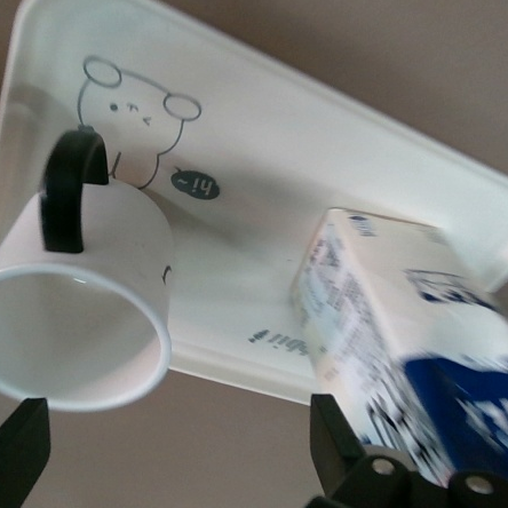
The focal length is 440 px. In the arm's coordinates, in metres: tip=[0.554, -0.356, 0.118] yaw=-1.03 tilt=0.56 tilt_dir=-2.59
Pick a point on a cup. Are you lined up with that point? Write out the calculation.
Cup: pixel (58, 331)
Where the gripper would land: (189, 222)
Error right in the image ≈ -0.066 m
Error up in the image ≈ -0.023 m
Image right, in the arm's axes = (cos(yaw), sin(yaw)) = (cos(-1.03), sin(-1.03)) = (0.515, -0.857)
Image up, in the arm's axes = (-sin(yaw), cos(yaw)) = (0.857, 0.515)
Move = error right · image right + error up · image up = -0.066 · (0.515, -0.857) + (-0.023) · (0.857, 0.515) = (-0.054, 0.045) m
New position = tip + move = (0.554, -0.356) + (-0.054, 0.045) = (0.500, -0.311) m
Length of the move = √((-0.054)² + 0.045²) = 0.070 m
Lined up (within 0.02 m)? 0.070 ≥ 0.02, so no
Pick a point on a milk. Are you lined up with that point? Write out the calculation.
Milk: pixel (419, 342)
Where the gripper would land: (189, 222)
Error right in the image ≈ 0.097 m
Error up in the image ≈ 0.004 m
Image right, in the arm's axes = (cos(yaw), sin(yaw)) = (cos(-1.03), sin(-1.03)) = (0.515, -0.857)
Image up, in the arm's axes = (-sin(yaw), cos(yaw)) = (0.857, 0.515)
Move = error right · image right + error up · image up = 0.097 · (0.515, -0.857) + 0.004 · (0.857, 0.515) = (0.053, -0.081) m
New position = tip + move = (0.554, -0.356) + (0.053, -0.081) = (0.607, -0.437) m
Length of the move = √(0.053² + (-0.081)²) = 0.097 m
Lined up (within 0.02 m)? 0.097 ≥ 0.02, so no
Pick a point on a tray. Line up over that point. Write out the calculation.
Tray: pixel (299, 176)
Where the gripper would land: (189, 222)
Error right in the image ≈ 0.061 m
Error up in the image ≈ 0.028 m
Image right, in the arm's axes = (cos(yaw), sin(yaw)) = (cos(-1.03), sin(-1.03)) = (0.515, -0.857)
Image up, in the arm's axes = (-sin(yaw), cos(yaw)) = (0.857, 0.515)
Move = error right · image right + error up · image up = 0.061 · (0.515, -0.857) + 0.028 · (0.857, 0.515) = (0.055, -0.038) m
New position = tip + move = (0.554, -0.356) + (0.055, -0.038) = (0.609, -0.394) m
Length of the move = √(0.055² + (-0.038)²) = 0.067 m
Lined up already (within 0.02 m)? 0.067 ≥ 0.02, so no
